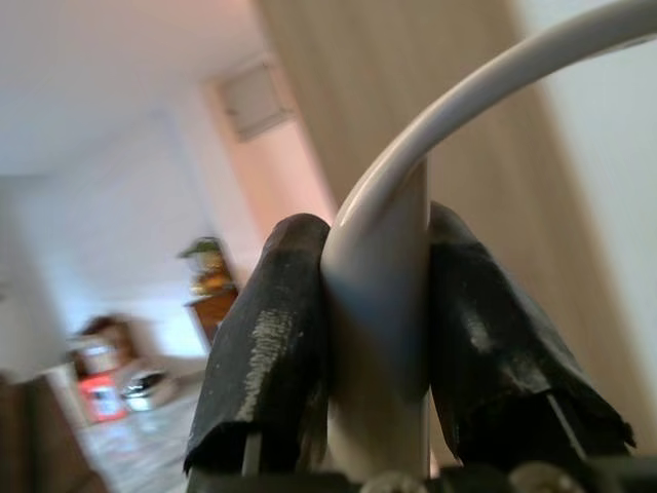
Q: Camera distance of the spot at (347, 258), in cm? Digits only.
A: 6.8
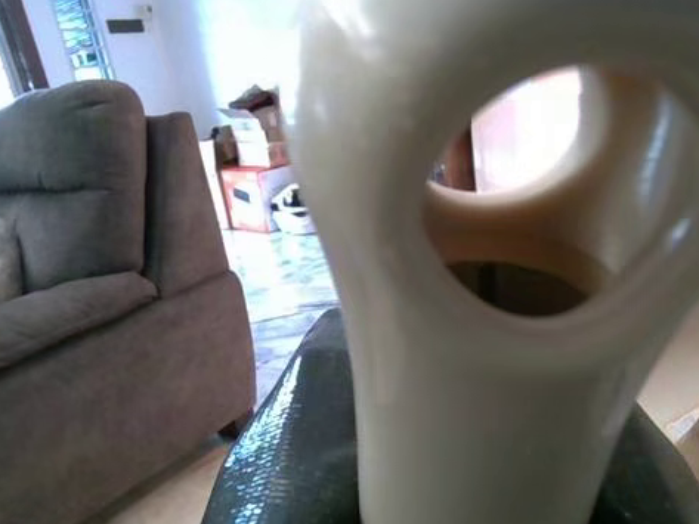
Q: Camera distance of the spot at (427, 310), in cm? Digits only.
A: 6.3
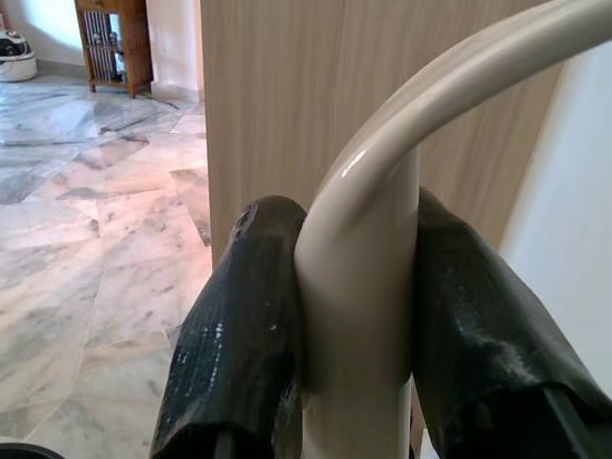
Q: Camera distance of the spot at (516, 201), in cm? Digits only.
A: 54.9
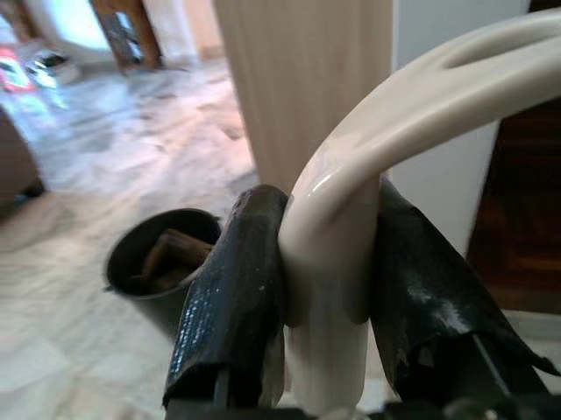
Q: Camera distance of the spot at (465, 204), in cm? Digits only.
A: 55.9
